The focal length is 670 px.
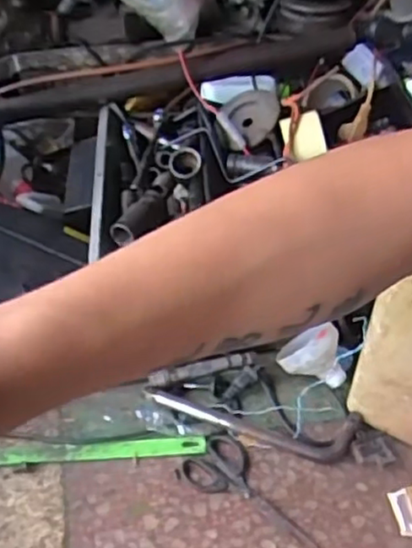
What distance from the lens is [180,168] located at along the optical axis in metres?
0.90

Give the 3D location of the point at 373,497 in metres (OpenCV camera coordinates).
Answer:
(0.167, 0.225, 0.656)

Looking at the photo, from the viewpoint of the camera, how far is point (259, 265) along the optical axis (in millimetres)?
248

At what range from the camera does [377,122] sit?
101.6 centimetres

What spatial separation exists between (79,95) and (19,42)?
0.19 meters

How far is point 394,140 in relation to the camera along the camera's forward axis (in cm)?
30.6

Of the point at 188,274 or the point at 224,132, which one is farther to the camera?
the point at 224,132

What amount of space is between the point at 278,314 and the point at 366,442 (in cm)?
47.2

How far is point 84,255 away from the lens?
0.76 meters

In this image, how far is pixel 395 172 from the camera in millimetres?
287

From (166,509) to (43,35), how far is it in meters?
0.82

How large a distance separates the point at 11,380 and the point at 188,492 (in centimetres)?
49.8

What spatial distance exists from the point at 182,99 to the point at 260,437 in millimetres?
627

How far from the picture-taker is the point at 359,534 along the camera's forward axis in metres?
0.62

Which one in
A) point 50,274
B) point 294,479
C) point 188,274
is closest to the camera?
point 188,274

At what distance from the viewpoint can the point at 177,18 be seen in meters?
1.13

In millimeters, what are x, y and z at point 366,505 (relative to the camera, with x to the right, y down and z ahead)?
(159, 230, 649)

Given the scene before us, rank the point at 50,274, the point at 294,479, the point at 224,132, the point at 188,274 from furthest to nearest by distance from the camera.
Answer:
the point at 224,132, the point at 50,274, the point at 294,479, the point at 188,274

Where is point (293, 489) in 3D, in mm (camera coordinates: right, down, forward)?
(88, 218, 659)

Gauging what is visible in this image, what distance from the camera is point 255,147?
943 mm

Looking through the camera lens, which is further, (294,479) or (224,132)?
(224,132)

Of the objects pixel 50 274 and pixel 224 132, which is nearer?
pixel 50 274

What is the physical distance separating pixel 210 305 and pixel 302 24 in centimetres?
104.4
